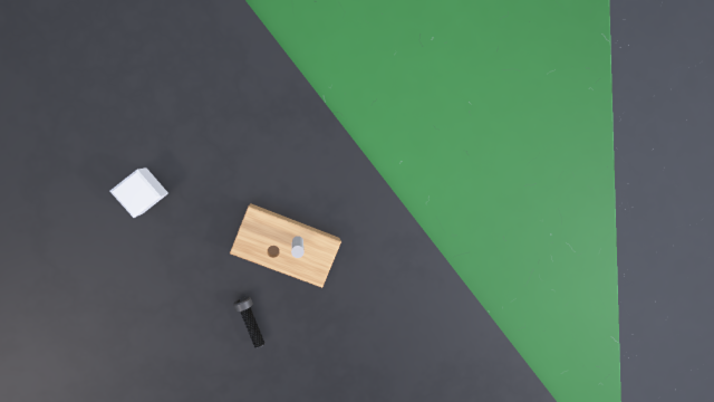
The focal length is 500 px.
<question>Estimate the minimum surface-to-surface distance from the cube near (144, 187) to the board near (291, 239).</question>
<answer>5.2 centimeters</answer>
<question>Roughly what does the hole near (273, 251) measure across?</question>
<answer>0.8 centimeters</answer>
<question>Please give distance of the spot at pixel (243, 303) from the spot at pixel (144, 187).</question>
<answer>9.8 centimeters</answer>
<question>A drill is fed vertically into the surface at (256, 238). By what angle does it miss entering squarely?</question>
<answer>0 deg</answer>
